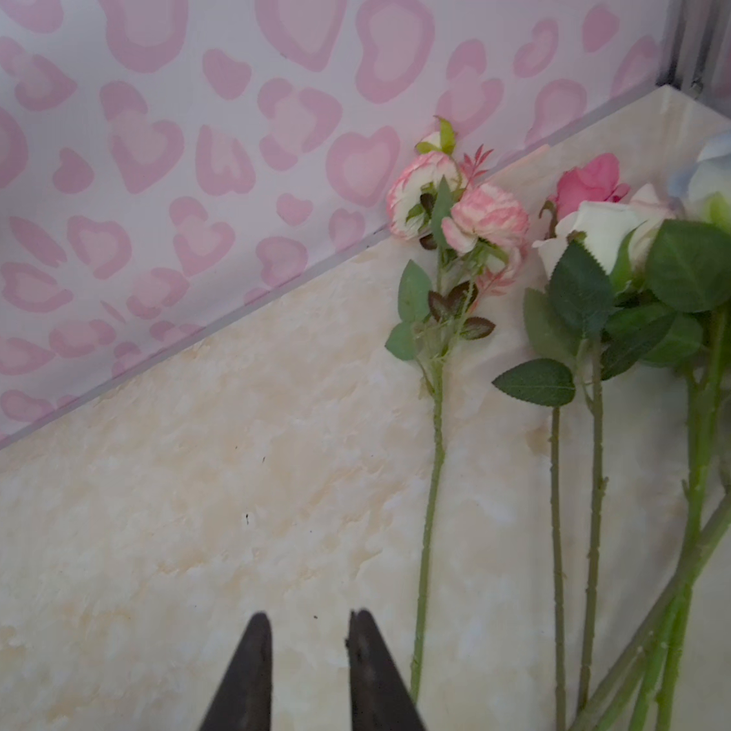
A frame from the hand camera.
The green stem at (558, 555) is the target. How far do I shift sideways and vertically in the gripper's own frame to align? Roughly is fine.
Right by 14 cm and down by 9 cm.
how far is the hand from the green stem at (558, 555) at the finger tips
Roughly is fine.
About 20 cm.
